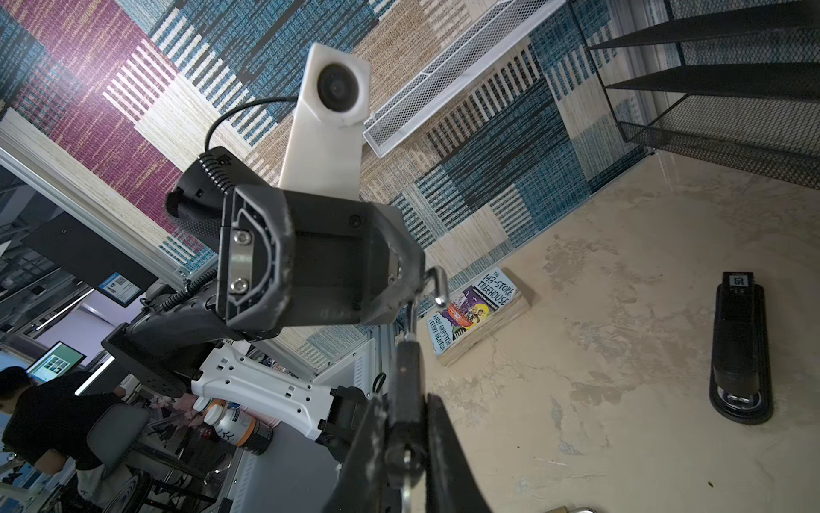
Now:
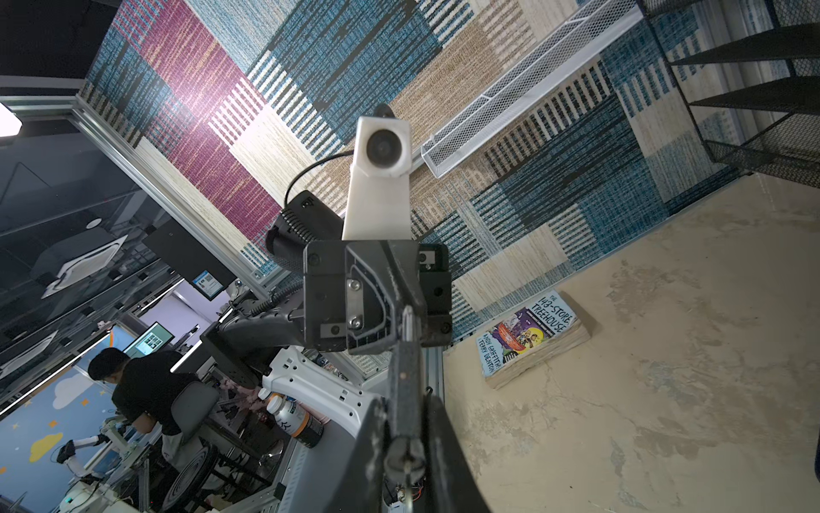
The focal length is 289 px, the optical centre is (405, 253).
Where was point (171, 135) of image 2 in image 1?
[51, 107]
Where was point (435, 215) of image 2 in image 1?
[380, 198]
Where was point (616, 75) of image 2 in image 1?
[544, 60]
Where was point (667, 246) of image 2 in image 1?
[591, 219]
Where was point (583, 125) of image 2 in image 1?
[517, 107]
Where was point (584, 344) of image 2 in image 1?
[524, 314]
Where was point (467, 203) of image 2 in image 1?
[412, 185]
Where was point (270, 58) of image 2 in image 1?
[179, 18]
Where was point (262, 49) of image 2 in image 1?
[168, 6]
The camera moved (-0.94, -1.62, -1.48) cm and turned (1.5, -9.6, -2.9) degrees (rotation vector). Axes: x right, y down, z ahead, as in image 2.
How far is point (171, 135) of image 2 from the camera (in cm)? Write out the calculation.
Match in image 1: (51, 107)
Lens distortion: small, but non-square pixels can throw off triangulation
Estimated depth: about 63.0 cm
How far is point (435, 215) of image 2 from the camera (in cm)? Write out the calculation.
Match in image 1: (380, 198)
Lens distortion: small
Corrected for the turn = (380, 198) rotated by (-1.5, 9.6, 2.9) degrees = (431, 206)
Disparity in y = 206 - 215 = -9 px, too small to triangulate
Estimated depth: about 66.5 cm
